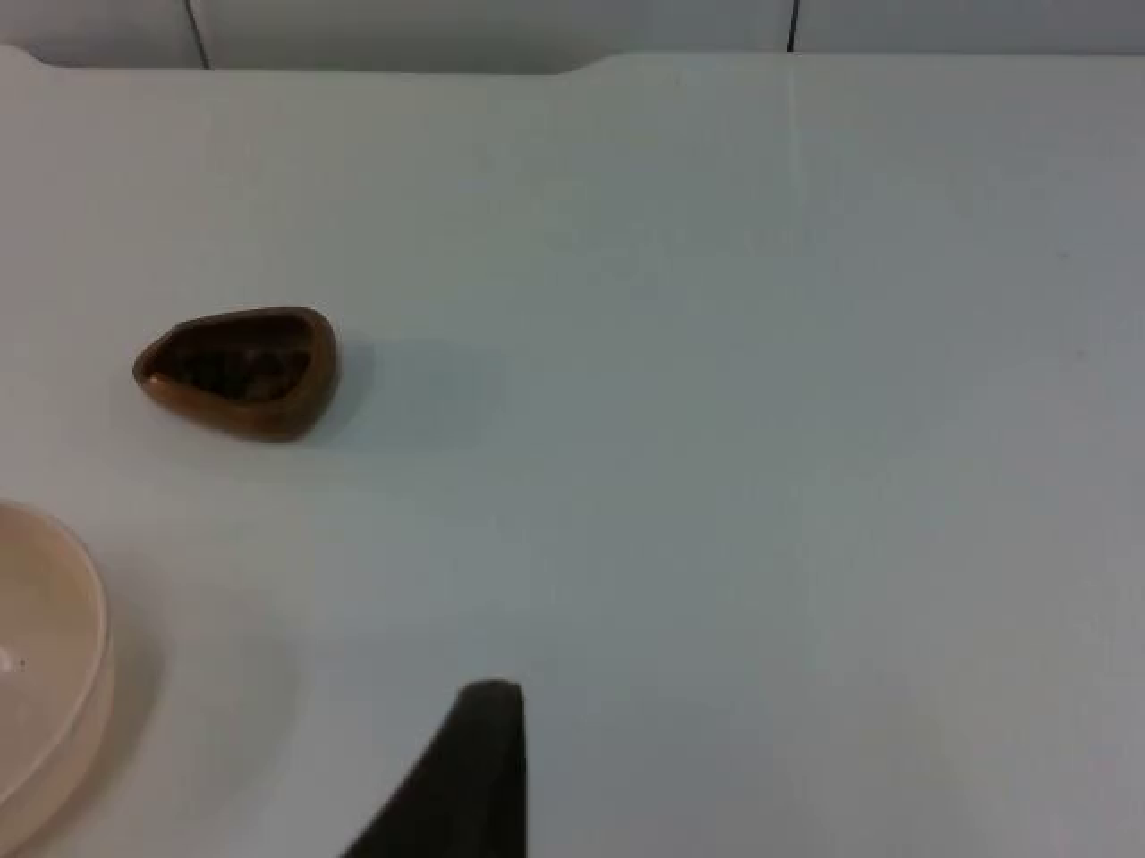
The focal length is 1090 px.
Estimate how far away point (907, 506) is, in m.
0.480
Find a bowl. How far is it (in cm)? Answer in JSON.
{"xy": [58, 674], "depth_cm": 43.9}
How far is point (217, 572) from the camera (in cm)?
47.0
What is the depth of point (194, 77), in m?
0.725
